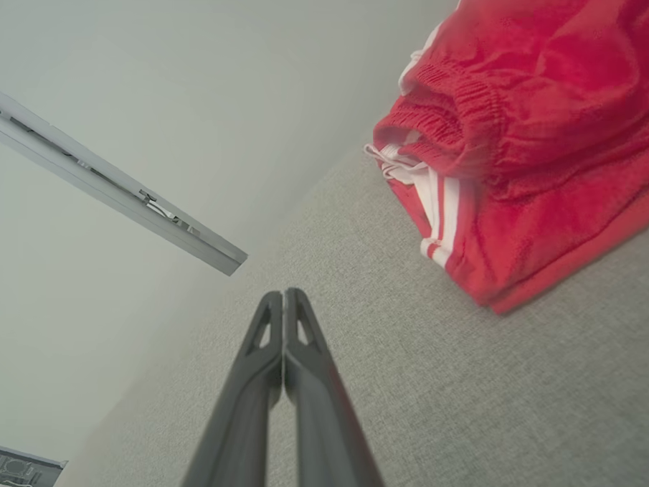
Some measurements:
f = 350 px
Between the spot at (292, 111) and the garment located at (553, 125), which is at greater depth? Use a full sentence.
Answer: Of the spot at (292, 111) and the garment located at (553, 125), the one farther from the camera is the spot at (292, 111).
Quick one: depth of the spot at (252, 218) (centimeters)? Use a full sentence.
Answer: The spot at (252, 218) appears at a camera distance of 73.5 centimeters.
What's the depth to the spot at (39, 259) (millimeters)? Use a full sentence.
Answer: From the viewpoint of this photo, the spot at (39, 259) is 653 millimeters away.
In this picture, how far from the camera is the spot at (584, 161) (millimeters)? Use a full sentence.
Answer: Along the camera's viewing axis, the spot at (584, 161) is 200 millimeters out.
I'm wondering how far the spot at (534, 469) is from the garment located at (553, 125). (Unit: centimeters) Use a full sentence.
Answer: The Euclidean distance from the garment located at (553, 125) to the spot at (534, 469) measures 15.5 centimeters.
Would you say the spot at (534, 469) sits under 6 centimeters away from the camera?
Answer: No.
